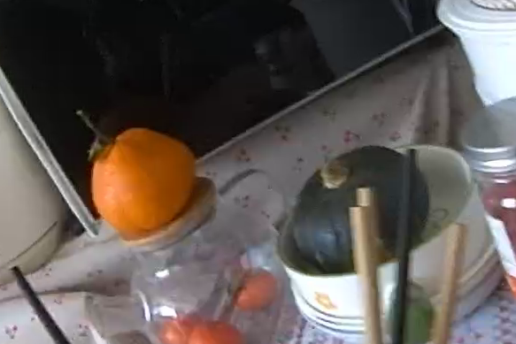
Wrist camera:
Query: If I tell a helper to swap the orange seen at (142,179) with the dark green squash, in which direction would they carry the orange seen at (142,179) across the image, left or right?
Result: right
Query: Which way in the image would the orange seen at (142,179) need to slide to cover the dark green squash, right or left?
Result: right
